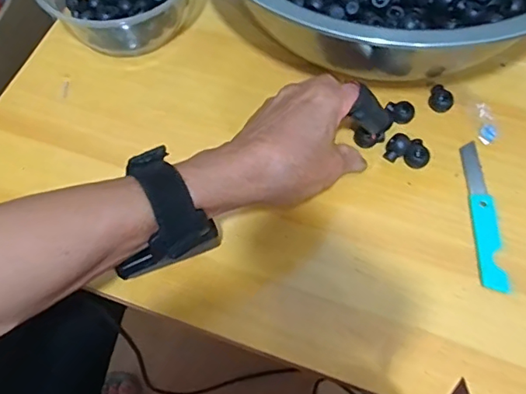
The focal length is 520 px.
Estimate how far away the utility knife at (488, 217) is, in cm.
37.5
